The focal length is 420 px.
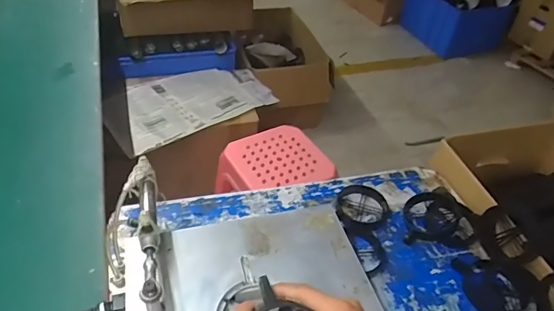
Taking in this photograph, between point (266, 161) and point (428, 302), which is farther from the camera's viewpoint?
point (266, 161)

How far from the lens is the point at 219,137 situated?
161.8 cm

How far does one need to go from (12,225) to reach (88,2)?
1.015m

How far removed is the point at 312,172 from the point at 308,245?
718 mm

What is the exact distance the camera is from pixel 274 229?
59.1cm

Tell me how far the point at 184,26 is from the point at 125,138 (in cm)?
60.2

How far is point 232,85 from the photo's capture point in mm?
1733

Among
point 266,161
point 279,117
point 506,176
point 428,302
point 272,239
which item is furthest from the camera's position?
point 279,117

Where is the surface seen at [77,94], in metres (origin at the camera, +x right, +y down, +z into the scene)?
(-0.513, -0.156, 1.058)

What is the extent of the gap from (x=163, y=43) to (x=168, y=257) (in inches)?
56.29

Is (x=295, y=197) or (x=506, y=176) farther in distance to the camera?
(x=506, y=176)

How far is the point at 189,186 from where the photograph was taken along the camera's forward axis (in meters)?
1.738

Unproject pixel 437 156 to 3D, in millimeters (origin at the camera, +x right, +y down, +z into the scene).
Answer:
(375, 1, 979)

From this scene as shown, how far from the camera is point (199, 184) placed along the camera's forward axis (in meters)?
1.723

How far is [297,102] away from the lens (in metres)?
2.129

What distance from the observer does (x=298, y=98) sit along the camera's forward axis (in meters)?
2.124

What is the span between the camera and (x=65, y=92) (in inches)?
41.95

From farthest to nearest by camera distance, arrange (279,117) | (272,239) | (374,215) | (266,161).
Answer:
(279,117)
(266,161)
(374,215)
(272,239)

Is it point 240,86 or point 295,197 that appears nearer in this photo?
point 295,197

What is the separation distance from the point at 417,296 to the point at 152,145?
3.396 feet

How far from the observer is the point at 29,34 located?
1.276 metres

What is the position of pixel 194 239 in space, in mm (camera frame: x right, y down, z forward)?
(-111, 113, 561)

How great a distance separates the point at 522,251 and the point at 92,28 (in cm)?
131.2
